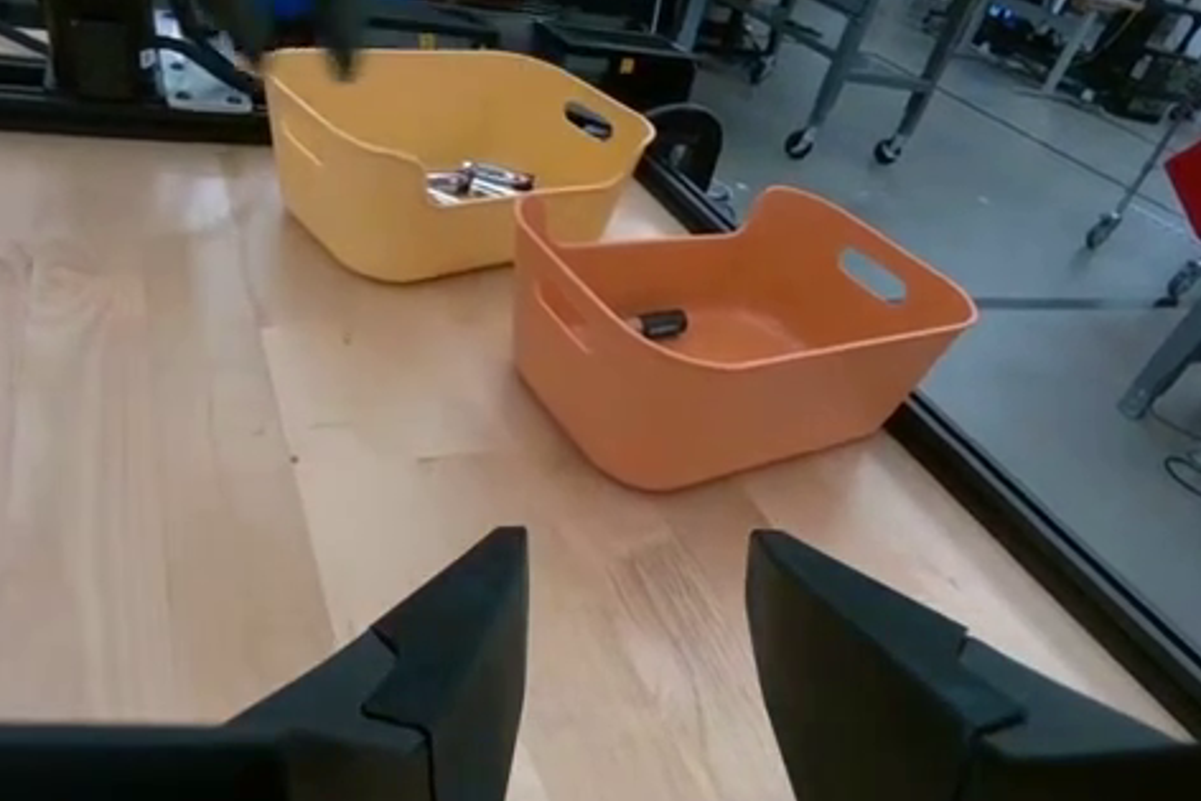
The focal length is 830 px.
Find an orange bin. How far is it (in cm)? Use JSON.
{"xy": [795, 364], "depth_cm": 31.9}
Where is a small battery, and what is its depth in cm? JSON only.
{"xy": [505, 174], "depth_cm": 56.7}
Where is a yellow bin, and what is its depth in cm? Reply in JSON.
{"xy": [438, 110], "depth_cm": 54.1}
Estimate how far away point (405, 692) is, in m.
0.06
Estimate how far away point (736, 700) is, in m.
0.28
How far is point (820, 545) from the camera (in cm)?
35.3
